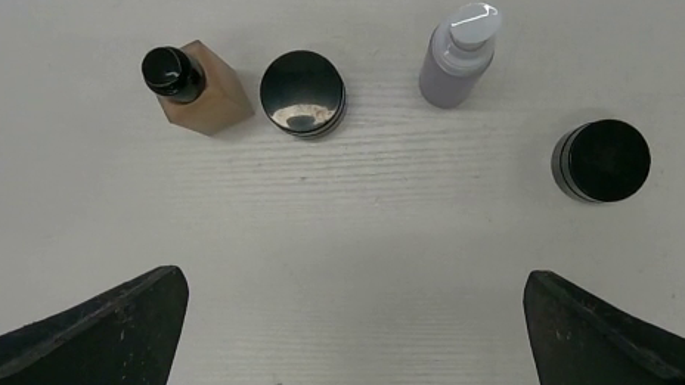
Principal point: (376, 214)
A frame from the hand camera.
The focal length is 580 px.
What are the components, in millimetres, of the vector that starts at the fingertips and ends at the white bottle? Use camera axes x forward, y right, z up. [101, 42, 86]
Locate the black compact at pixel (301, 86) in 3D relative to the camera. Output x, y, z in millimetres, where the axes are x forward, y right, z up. [305, -39, 68]
